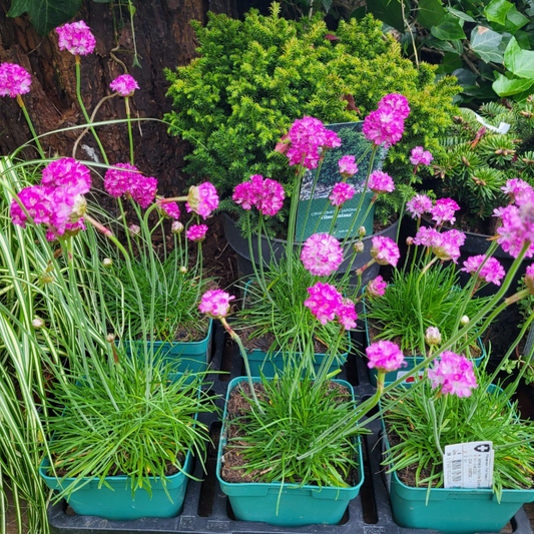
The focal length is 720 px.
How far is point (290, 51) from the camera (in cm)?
64.9
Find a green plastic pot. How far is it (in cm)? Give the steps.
Pixel: (123, 495)
Opposite edges: (45, 483), (183, 495)
Span in pixels = sqrt((183 - 45)^2 + (495 - 483)^2) = 139 px
True span: about 10.2 cm
Depth = focal length * true span / span in pixels = 720 * 10.2 / 139 = 52.8 cm
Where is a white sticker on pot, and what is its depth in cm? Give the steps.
Pixel: (468, 465)
Opposite edges: (443, 476), (494, 454)
Span in pixels = sqrt((494 - 443)^2 + (476 - 454)^2) = 56 px
True span: about 3.9 cm
Depth = focal length * true span / span in pixels = 720 * 3.9 / 56 = 50.1 cm
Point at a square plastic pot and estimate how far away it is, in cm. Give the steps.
Pixel: (289, 495)
Opposite edges: (216, 467), (343, 513)
Span in pixels = sqrt((343 - 216)^2 + (513 - 467)^2) = 135 px
True span: about 9.7 cm
Depth = focal length * true span / span in pixels = 720 * 9.7 / 135 = 51.7 cm
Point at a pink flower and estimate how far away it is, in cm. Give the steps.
Pixel: (309, 141)
Opposite edges: (290, 164), (324, 125)
Span in pixels = sqrt((324 - 290)^2 + (164 - 125)^2) = 52 px
True span: about 3.8 cm
Depth = focal length * true span / span in pixels = 720 * 3.8 / 52 = 52.6 cm
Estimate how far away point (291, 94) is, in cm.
64.2
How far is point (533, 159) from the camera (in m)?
0.695
